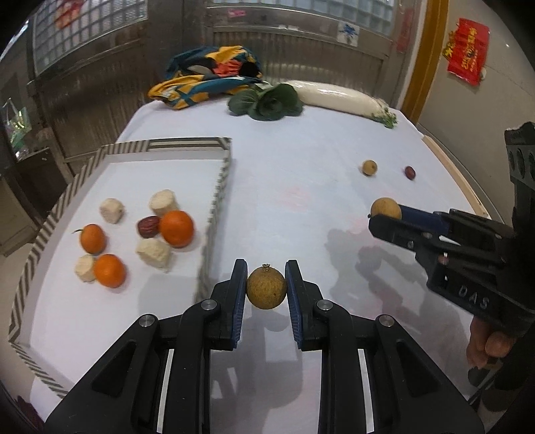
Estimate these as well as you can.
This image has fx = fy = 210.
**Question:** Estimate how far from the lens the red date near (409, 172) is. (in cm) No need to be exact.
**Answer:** The depth is 30 cm.

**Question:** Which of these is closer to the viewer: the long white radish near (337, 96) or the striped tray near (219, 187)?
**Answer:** Looks like the striped tray.

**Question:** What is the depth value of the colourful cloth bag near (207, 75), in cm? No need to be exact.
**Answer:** 41 cm, roughly.

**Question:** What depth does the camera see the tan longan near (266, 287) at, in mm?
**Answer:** Its depth is about 103 mm.

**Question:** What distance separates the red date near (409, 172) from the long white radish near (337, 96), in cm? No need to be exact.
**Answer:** About 27 cm.

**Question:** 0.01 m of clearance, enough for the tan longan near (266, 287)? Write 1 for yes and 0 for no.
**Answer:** 0

